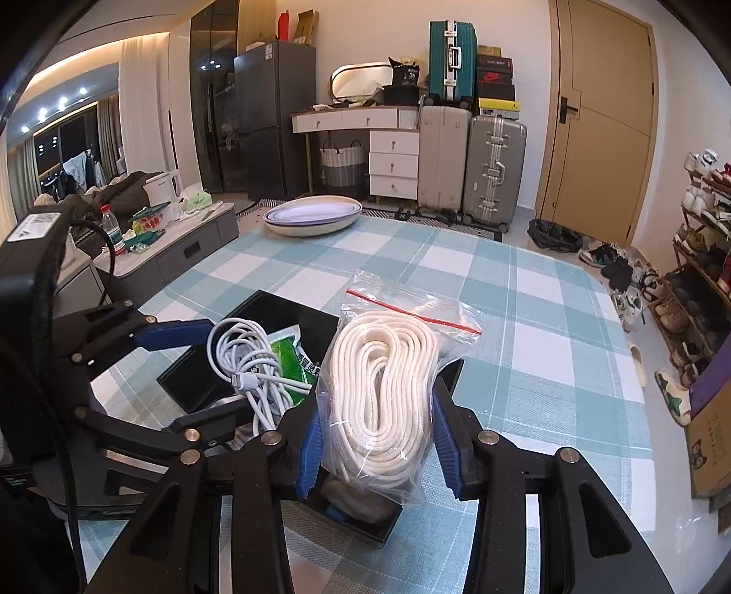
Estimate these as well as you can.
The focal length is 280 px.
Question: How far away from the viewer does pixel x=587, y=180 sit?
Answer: About 150.7 centimeters.

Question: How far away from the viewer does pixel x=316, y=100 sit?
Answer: About 186.1 centimeters.

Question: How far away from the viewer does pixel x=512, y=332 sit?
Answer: About 29.7 centimeters.

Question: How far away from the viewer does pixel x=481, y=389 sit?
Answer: About 23.9 centimeters.

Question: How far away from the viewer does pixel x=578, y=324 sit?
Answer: About 30.8 centimeters.

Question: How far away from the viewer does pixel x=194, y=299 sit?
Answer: About 33.9 centimeters.

